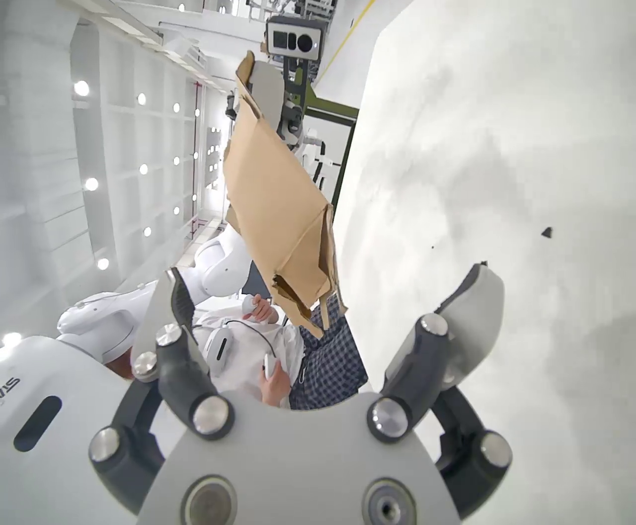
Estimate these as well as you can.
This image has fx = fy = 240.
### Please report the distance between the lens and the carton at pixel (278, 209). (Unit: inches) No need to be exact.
6 in

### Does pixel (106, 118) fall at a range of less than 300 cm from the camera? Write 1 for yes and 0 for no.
0

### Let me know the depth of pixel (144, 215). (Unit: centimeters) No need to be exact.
510 cm

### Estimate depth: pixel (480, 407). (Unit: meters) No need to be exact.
0.19 m

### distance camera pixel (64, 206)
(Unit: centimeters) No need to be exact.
340 cm

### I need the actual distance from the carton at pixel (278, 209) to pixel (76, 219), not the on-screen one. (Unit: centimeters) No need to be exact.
516 cm

